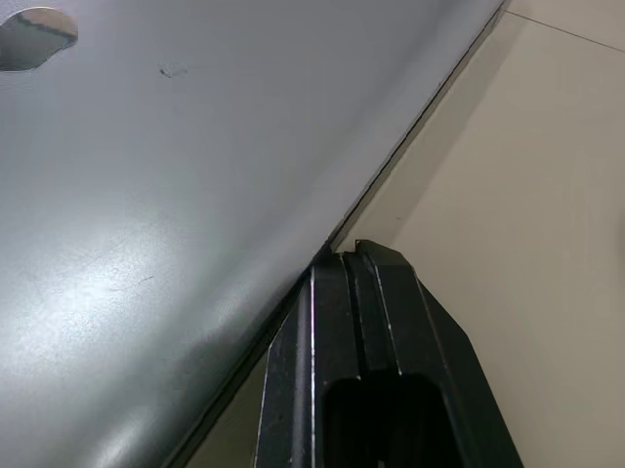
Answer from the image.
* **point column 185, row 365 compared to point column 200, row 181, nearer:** point column 185, row 365
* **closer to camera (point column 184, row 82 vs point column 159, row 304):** point column 159, row 304
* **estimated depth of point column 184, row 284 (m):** 0.084
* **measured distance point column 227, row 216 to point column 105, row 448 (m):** 0.052
